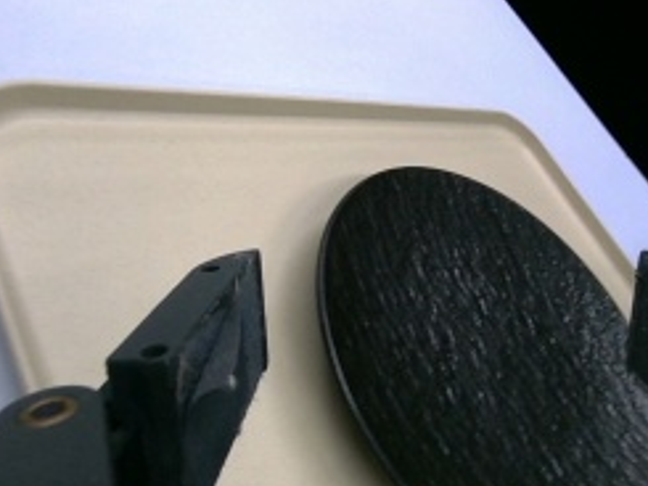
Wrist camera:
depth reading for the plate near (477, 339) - 26.3 cm
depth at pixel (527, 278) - 30.9 cm
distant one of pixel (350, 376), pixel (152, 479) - pixel (350, 376)
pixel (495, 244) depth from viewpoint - 31.0 cm
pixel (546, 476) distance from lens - 23.0 cm
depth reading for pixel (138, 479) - 7.1 cm
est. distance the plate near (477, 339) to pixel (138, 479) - 21.5 cm
